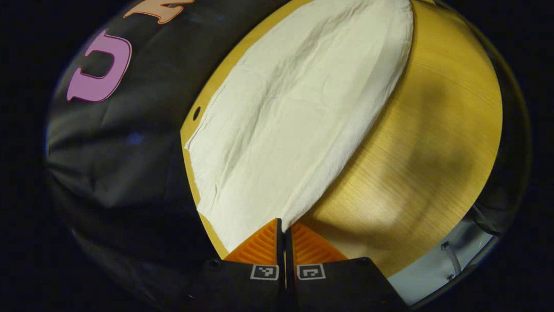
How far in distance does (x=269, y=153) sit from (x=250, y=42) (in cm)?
47.5

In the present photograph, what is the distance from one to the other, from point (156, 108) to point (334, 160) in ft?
2.179

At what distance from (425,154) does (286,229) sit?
0.130 metres

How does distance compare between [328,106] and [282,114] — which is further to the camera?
[282,114]

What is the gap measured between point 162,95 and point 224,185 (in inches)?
20.83

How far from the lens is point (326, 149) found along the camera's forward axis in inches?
5.61

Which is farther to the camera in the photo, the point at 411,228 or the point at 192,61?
the point at 192,61

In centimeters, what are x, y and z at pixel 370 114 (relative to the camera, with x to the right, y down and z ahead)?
(7.8, -3.9, 11.6)

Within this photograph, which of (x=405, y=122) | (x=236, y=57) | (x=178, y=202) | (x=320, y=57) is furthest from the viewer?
(x=178, y=202)

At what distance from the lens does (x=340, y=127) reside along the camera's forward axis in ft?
0.451

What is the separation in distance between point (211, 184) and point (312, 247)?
22.8 cm

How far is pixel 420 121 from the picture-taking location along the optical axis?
0.092 meters

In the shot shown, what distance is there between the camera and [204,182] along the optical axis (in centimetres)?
29.1

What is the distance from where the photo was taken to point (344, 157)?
0.126 m

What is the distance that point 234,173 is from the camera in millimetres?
229

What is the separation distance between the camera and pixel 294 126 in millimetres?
177

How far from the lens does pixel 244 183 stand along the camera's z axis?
0.679ft

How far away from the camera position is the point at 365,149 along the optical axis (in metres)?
0.123

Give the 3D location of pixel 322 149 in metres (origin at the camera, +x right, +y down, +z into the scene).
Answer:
(0.042, -0.007, 0.146)

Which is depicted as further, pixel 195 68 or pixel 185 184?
pixel 185 184

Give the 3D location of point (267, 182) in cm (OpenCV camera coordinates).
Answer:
(-1.1, 3.4, 18.1)

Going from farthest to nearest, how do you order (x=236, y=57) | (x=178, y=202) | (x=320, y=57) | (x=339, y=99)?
(x=178, y=202)
(x=236, y=57)
(x=320, y=57)
(x=339, y=99)

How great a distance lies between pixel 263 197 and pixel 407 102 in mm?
184
